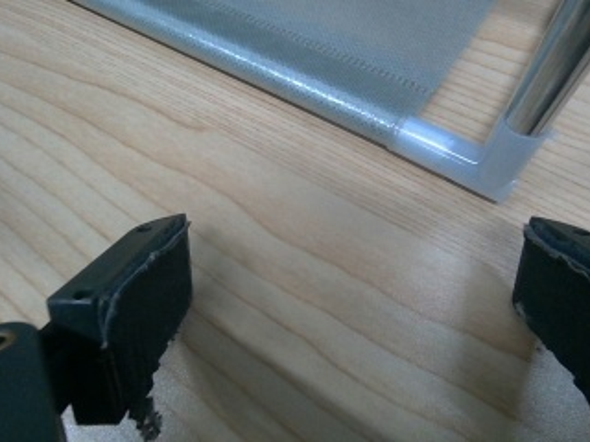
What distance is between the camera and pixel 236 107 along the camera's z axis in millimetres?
132

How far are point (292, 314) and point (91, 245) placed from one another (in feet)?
0.19

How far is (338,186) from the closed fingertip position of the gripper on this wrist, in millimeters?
17

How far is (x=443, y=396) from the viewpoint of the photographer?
0.09m

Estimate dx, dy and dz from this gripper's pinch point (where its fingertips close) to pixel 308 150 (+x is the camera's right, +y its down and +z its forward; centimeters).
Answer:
(-1.0, -2.8, 1.1)

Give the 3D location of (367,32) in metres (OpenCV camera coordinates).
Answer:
(0.026, -0.068, 0.143)

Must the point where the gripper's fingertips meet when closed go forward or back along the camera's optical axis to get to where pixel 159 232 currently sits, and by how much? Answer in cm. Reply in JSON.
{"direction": "back", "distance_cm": 3.1}

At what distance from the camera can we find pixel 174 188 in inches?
4.68

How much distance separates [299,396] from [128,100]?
0.355ft

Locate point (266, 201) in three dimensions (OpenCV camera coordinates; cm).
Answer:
(-0.8, -0.6, 11.5)

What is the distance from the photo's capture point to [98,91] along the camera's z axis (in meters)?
0.14

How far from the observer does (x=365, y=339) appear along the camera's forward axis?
9.6cm

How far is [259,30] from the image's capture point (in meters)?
0.14

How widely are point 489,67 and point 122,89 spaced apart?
0.414 feet

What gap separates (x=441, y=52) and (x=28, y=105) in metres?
0.14

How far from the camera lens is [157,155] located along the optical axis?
125 millimetres

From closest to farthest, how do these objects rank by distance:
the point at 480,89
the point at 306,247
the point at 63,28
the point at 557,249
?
the point at 557,249
the point at 306,247
the point at 480,89
the point at 63,28

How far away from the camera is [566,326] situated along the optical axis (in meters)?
0.07

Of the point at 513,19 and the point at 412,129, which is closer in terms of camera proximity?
the point at 412,129

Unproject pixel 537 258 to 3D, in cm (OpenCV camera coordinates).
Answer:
(4.9, 0.8, 7.8)

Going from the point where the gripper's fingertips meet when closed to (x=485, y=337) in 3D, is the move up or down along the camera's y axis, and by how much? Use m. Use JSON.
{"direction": "down", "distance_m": 0.022}

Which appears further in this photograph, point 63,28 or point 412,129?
point 63,28

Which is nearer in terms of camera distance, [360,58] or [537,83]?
[537,83]

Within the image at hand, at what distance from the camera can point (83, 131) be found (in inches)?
5.14

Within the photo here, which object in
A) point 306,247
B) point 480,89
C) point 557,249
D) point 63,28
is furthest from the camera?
point 63,28

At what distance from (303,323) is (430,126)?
6.5 cm

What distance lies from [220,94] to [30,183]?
2.50 inches
